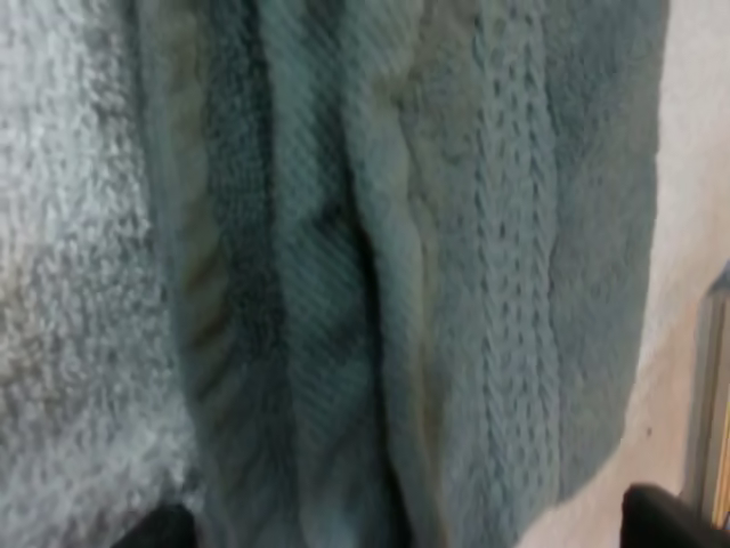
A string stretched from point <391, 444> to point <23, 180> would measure 8.9 centimeters.
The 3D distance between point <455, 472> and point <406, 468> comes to 2.5 centimeters.
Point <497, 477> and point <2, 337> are 13.3 centimeters apart.
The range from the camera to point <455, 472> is 17.0 centimeters.
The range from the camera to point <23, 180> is 8.1 centimeters.
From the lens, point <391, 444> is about 14.4 centimeters away.
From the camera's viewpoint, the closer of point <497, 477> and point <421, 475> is point <421, 475>.
